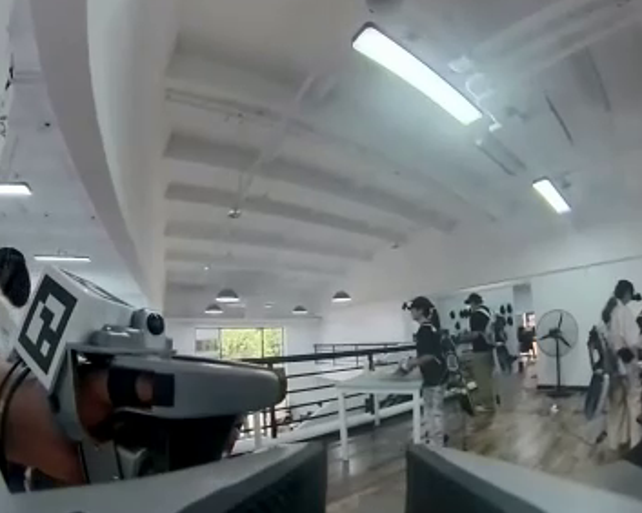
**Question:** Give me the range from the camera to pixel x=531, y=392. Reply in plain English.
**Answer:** 3.46 m, roughly.

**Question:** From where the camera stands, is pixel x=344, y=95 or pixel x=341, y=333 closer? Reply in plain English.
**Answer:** Pixel x=344, y=95, I think.

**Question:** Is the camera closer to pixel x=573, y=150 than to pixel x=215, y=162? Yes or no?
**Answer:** yes

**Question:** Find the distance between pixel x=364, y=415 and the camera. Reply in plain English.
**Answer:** About 3.09 m.

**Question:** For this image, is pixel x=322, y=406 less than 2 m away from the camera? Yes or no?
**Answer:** no

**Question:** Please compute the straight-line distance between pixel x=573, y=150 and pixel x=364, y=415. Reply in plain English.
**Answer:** Close to 4.02 m.

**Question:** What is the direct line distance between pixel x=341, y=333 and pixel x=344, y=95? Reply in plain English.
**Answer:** Approximately 3.66 m.

